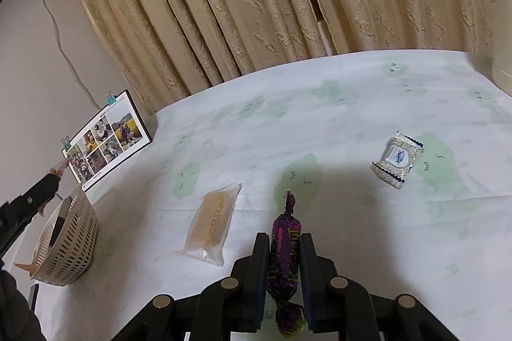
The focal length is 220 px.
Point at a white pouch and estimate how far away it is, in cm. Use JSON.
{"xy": [210, 224], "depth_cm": 17.3}
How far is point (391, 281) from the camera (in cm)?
11.3
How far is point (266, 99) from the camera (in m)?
0.35
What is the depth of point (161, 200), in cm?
25.7
